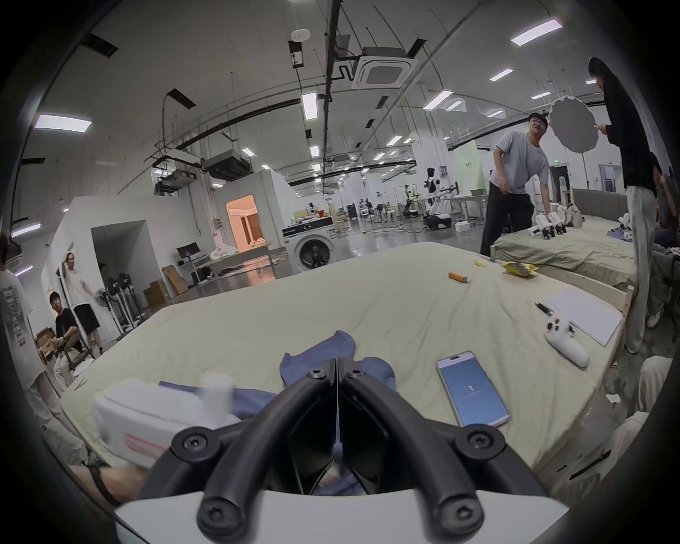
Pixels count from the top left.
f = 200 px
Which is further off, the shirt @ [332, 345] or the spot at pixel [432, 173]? Probably the spot at pixel [432, 173].
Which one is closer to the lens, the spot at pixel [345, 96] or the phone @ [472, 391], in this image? Should be the phone @ [472, 391].
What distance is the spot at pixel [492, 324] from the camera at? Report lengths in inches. Approximately 14 in.
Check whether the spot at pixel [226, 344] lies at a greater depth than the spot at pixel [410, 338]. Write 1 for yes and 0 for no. 1
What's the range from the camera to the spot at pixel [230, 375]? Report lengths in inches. Close to 16 in.
